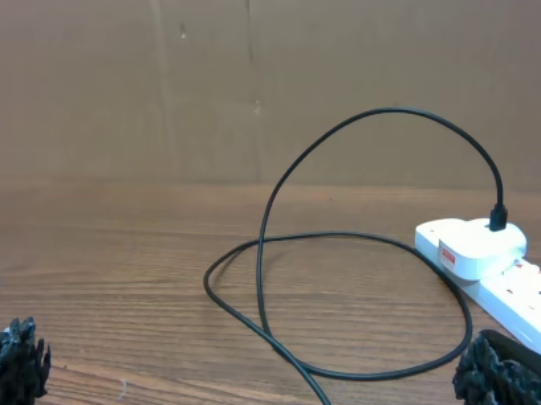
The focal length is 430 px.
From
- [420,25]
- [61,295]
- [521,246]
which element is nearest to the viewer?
[521,246]

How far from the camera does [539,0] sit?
49.7 cm

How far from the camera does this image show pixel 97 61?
0.653 meters

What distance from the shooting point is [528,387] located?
0.078 metres

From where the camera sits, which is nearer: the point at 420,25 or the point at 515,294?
the point at 515,294

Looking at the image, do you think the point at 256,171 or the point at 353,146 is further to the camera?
the point at 256,171

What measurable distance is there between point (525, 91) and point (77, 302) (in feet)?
1.890

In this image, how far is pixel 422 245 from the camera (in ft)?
1.489

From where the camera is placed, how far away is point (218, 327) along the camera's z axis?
0.380 metres

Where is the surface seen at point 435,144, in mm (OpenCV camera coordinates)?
(225, -79, 591)

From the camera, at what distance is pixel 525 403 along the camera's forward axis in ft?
0.261

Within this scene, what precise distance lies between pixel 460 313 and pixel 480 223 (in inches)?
3.35

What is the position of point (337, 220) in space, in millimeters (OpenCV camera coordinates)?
(84, 22, 545)

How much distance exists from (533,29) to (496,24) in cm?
4.2

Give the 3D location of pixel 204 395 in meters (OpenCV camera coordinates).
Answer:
(-0.048, 0.141, 0.316)

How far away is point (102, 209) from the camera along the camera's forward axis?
0.617 m

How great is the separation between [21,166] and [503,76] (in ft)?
2.567

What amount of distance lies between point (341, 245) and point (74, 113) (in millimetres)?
494

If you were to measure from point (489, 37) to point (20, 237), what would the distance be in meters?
0.648

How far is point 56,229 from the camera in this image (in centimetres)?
57.5

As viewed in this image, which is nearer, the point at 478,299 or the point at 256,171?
the point at 478,299

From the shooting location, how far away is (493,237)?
37.5cm

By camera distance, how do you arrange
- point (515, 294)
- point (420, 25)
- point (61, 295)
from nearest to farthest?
point (515, 294)
point (61, 295)
point (420, 25)
